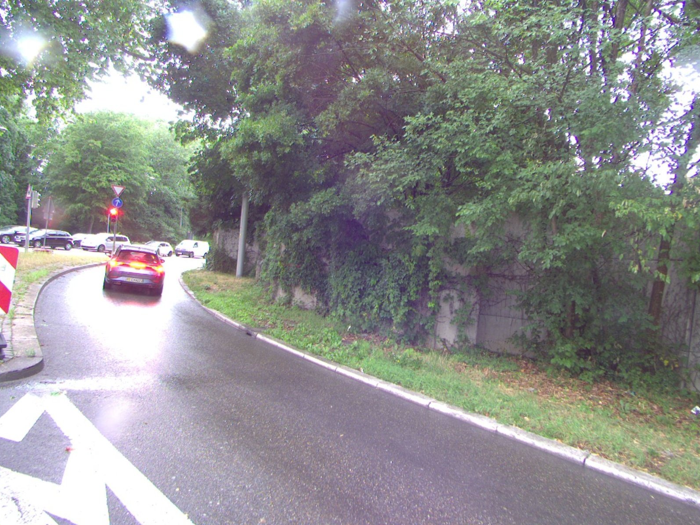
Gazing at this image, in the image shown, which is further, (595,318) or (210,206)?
(210,206)

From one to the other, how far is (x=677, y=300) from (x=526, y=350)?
109 inches

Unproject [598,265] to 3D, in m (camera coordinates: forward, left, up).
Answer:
(7.30, -4.26, -0.05)

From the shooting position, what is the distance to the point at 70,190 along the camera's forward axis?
55438 millimetres

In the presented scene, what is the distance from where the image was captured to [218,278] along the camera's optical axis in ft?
68.4

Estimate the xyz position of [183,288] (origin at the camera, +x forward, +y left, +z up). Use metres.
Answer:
(17.67, 6.78, -1.05)

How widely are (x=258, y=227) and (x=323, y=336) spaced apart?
43.1 ft

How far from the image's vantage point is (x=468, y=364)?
8.09 m

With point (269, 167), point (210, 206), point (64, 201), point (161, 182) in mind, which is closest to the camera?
point (269, 167)

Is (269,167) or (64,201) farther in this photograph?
(64,201)

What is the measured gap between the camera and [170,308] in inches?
481

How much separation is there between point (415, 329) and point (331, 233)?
111 inches

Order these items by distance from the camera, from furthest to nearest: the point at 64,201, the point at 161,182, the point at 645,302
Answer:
the point at 161,182, the point at 64,201, the point at 645,302

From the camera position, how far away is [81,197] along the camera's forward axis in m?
53.5

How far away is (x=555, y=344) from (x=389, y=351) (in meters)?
3.21

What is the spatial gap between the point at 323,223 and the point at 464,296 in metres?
3.41

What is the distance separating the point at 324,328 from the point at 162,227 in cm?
6315

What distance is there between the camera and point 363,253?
998 cm

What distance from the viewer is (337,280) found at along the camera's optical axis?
10449mm

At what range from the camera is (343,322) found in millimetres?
11067

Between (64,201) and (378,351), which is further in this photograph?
(64,201)

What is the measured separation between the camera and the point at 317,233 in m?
9.42

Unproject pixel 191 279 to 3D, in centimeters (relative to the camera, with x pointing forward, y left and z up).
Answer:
(2045, 745, -77)
